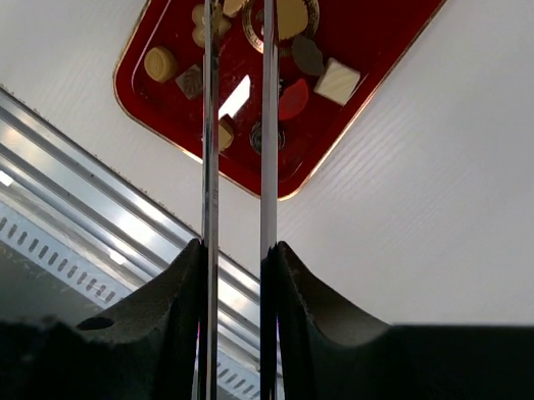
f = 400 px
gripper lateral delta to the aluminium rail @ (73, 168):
149 mm left
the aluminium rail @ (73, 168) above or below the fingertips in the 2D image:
above
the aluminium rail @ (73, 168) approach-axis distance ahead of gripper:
159 mm
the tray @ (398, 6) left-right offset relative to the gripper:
108 mm right
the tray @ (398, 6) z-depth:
275 mm
